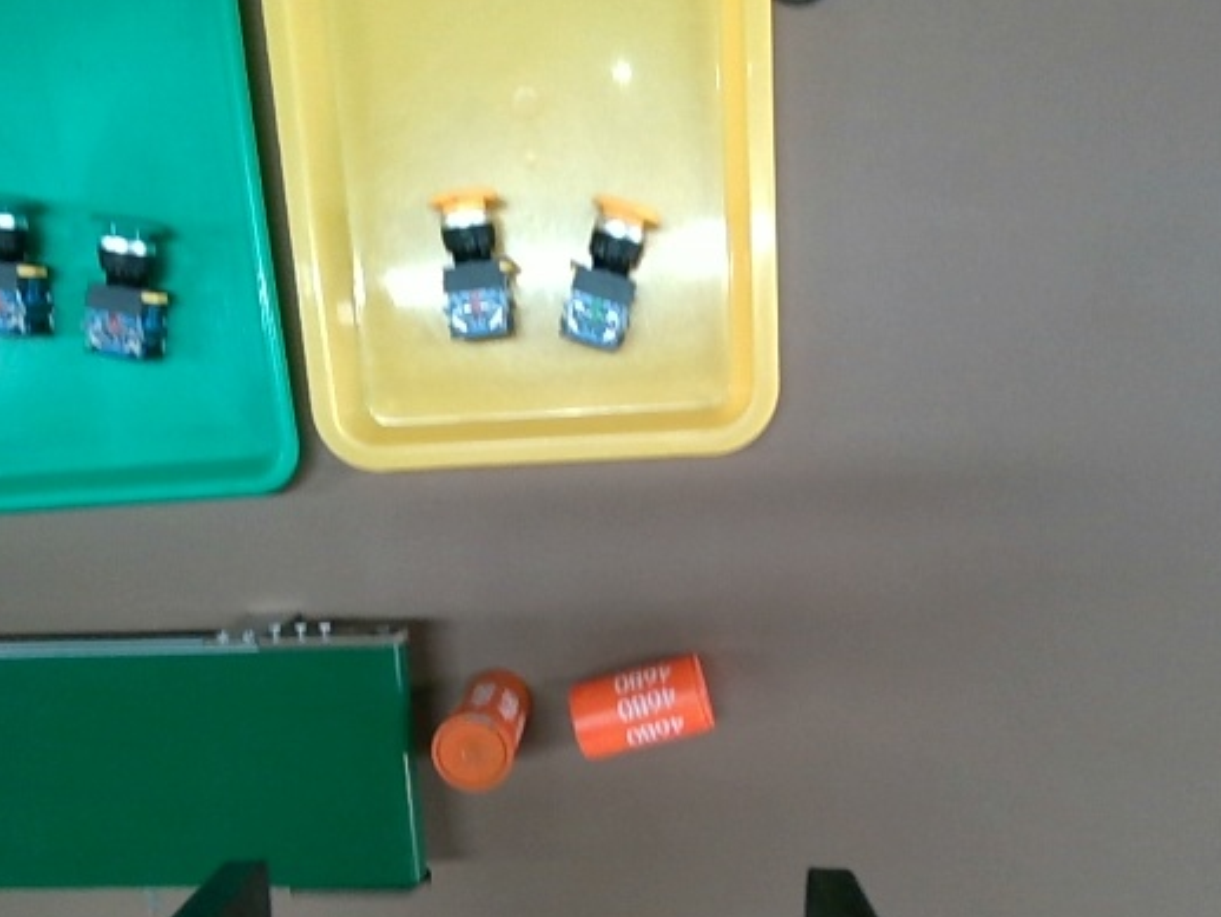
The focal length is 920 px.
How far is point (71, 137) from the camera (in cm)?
52.2
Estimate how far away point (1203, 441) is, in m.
0.518
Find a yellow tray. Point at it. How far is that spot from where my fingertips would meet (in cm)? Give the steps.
Where the fingertips would meet: pixel (546, 889), depth: about 16.4 cm
Yellow tray: pixel (550, 95), depth: about 50.0 cm
Forward = object depth - fingertip depth = 50.0 - 16.4 = 33.6 cm
Right of the fingertips: about -2.0 cm
Down from the fingertips: about -31.4 cm
Total distance = sqrt(forward^2 + right^2 + down^2) = sqrt(33.6^2 + (-2.0)^2 + (-31.4)^2) = 46.0 cm
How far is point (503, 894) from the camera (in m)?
0.606
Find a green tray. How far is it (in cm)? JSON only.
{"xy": [95, 107], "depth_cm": 51.7}
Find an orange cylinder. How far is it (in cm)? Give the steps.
Position in the image: (651, 706)
Opposite edges: (573, 724), (705, 691)
Size in pixels = sqrt((705 - 573)^2 + (724 - 691)^2) = 136 px
True size: about 8.0 cm
Depth = focal length * true size / size in pixels = 920 * 8.0 / 136 = 54.1 cm
